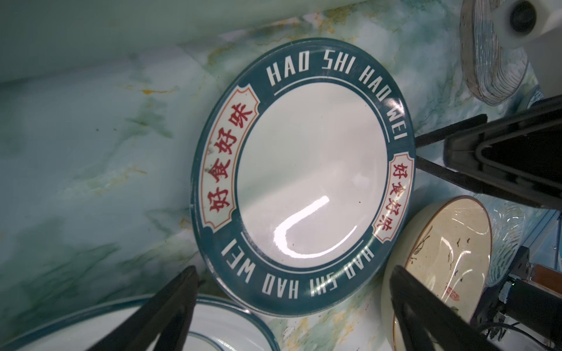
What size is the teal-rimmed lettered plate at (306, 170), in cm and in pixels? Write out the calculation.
True span ≈ 17.4 cm
Edge pixels: (269, 314), (335, 40)
Span in pixels = sqrt((335 - 269)^2 + (314 - 40)^2) = 282 px
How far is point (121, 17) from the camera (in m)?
0.09
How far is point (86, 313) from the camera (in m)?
0.09
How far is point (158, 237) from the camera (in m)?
0.11
